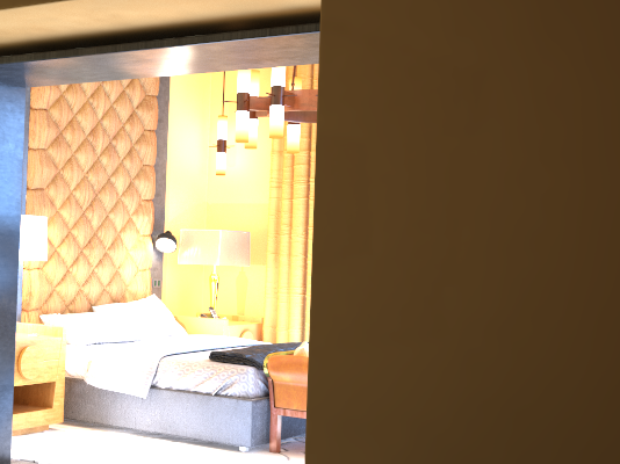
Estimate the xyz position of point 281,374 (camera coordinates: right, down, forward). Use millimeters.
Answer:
(-176, 867, 6286)

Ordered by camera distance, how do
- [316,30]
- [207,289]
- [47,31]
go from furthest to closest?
[207,289] > [47,31] > [316,30]

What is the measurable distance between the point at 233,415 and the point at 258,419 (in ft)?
0.50

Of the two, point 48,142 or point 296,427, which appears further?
point 48,142

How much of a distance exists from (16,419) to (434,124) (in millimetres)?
4114

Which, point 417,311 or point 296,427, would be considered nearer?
point 417,311

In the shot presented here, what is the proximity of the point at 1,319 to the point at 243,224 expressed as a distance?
12.9 ft

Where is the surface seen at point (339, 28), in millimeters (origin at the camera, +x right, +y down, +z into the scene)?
(96, -673, 3429)

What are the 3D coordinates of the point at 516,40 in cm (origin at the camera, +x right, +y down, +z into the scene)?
(61, -57, 315)

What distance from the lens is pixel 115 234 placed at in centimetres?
814

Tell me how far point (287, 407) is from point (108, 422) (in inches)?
50.7

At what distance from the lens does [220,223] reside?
30.7 ft

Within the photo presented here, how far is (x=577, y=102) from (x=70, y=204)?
17.3 feet

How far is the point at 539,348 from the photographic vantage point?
3.08m

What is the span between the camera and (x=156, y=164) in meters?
8.66

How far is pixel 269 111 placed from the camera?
262 inches

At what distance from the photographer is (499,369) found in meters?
3.13

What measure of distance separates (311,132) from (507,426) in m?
5.87

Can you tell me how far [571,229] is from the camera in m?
3.05

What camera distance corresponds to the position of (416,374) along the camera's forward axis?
3253mm

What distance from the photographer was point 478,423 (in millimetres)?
3152

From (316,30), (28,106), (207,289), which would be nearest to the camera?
(316,30)

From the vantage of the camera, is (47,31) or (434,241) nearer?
(434,241)
